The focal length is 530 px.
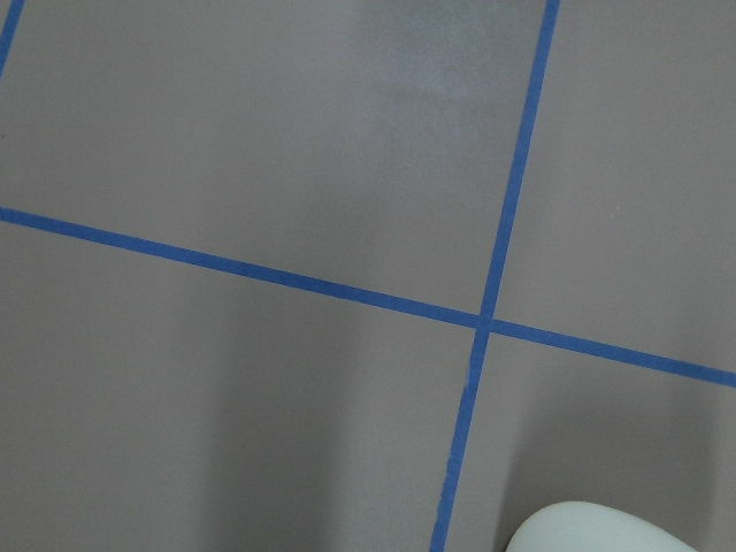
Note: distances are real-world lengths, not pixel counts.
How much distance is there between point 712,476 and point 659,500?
0.042 m

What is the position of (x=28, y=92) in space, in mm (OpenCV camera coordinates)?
(-259, -138, 401)

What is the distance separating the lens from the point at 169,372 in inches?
15.03

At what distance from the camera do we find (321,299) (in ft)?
1.264

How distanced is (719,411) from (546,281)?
0.151 m

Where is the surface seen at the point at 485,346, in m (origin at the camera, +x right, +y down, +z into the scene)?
(0.083, 0.052, 0.381)

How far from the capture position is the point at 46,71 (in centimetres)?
40.3

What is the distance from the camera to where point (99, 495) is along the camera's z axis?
374mm

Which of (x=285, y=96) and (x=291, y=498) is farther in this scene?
(x=285, y=96)

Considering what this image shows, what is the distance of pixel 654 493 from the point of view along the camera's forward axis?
0.371 m

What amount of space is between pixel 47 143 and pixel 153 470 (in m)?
0.254

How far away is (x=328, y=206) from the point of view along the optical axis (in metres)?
0.391

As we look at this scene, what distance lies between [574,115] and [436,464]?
0.897 feet

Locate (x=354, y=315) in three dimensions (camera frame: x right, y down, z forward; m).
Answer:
(-0.011, 0.030, 0.384)

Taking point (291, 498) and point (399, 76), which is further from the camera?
point (399, 76)

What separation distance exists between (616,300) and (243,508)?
0.304 m

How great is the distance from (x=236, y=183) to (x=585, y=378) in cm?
29.0

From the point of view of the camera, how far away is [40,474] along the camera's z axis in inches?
14.80

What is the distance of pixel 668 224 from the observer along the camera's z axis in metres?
0.387

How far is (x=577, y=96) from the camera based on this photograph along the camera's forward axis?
1.299 feet

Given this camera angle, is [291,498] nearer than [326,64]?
Yes
